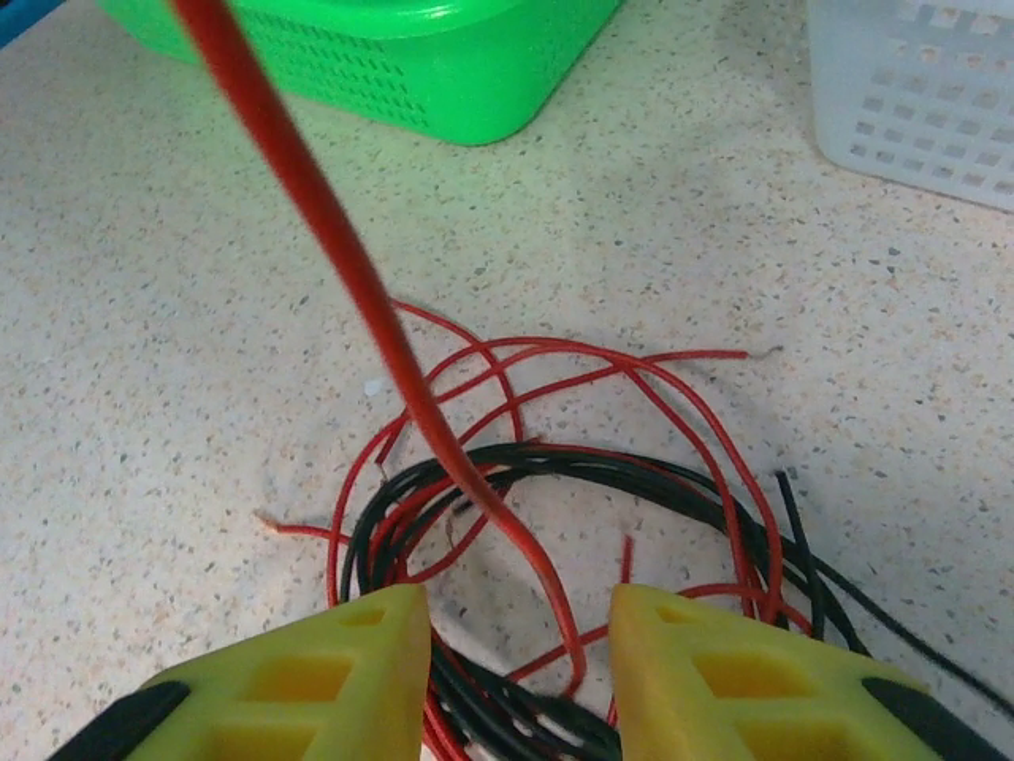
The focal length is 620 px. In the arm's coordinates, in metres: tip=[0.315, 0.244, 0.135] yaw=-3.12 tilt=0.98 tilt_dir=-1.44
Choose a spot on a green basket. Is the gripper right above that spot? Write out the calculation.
Green basket: at (463, 72)
Spot straight below the gripper: (579, 678)
Error right in the picture ≈ -0.029 m
Error up in the picture ≈ 0.223 m
Picture right, in the arm's axes = (cos(yaw), sin(yaw)) = (cos(-3.12), sin(-3.12)) = (-1.000, -0.022)
Picture up, in the arm's axes = (-sin(yaw), cos(yaw)) = (0.022, -1.000)
Move = error right × picture right + error up × picture up = -0.029 × (-1.000, -0.022) + 0.223 × (0.022, -1.000) = (0.034, -0.222) m
New position = tip + move = (0.315, 0.244) + (0.034, -0.222) = (0.349, 0.022) m
Distance to move = √(0.034² + (-0.222)²) = 0.225 m
Lined up (within 0.02 m)? 0.225 ≥ 0.02, so no
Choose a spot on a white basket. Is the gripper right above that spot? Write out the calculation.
White basket: at (913, 78)
Spot straight below the gripper: (579, 678)
Error right in the picture ≈ 0.124 m
Error up in the picture ≈ 0.168 m
Picture right, in the arm's axes = (cos(yaw), sin(yaw)) = (cos(-3.12), sin(-3.12)) = (-1.000, -0.022)
Picture up, in the arm's axes = (-sin(yaw), cos(yaw)) = (0.022, -1.000)
Move = error right × picture right + error up × picture up = 0.124 × (-1.000, -0.022) + 0.168 × (0.022, -1.000) = (-0.120, -0.171) m
New position = tip + move = (0.315, 0.244) + (-0.120, -0.171) = (0.195, 0.073) m
Distance to move = √((-0.120)² + (-0.171)²) = 0.209 m
Lined up (within 0.02 m)? 0.209 ≥ 0.02, so no
